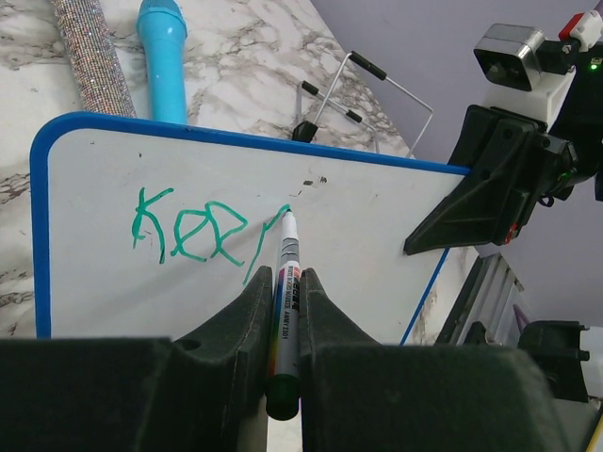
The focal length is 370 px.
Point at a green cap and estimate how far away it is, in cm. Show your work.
Position in the image: (284, 386)
Endpoints: (282, 375), (282, 420)
Apparent size = 420 − 375 = 45 px
Real size ≈ 1.0 cm
Distance = focal length × real size / apparent size = 370 × 1.0 / 45 = 8.2 cm
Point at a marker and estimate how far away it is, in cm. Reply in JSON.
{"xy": [284, 362], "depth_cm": 9.5}
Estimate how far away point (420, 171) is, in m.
0.259
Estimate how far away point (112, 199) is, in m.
0.162
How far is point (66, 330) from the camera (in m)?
0.177
